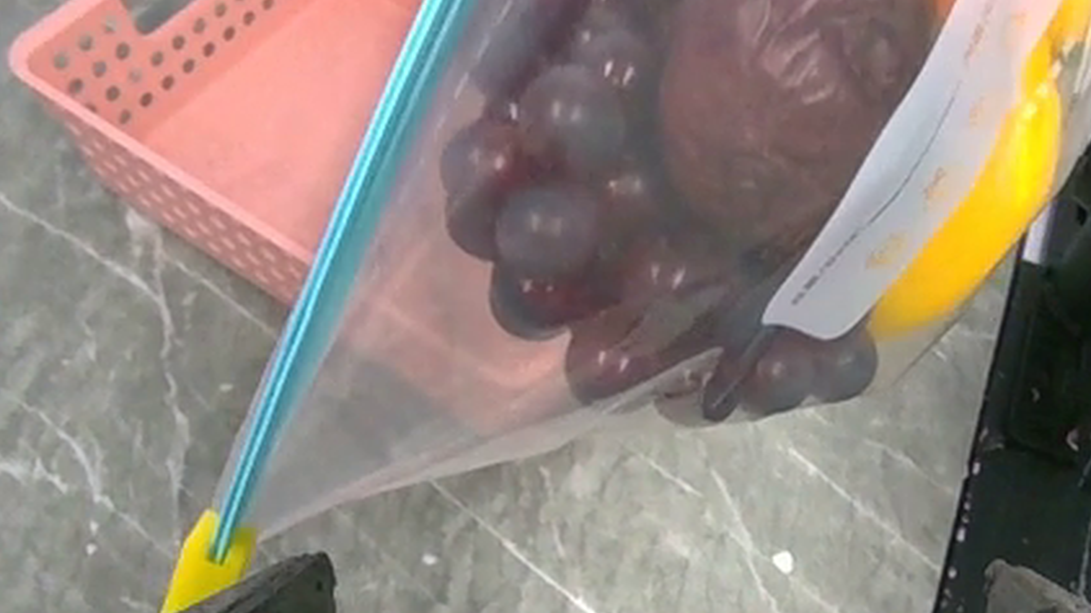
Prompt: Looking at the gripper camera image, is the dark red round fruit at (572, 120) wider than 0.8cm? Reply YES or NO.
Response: YES

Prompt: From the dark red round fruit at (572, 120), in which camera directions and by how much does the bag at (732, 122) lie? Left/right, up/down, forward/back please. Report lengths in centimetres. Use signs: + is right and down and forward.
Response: +2.8, +0.2, -0.4

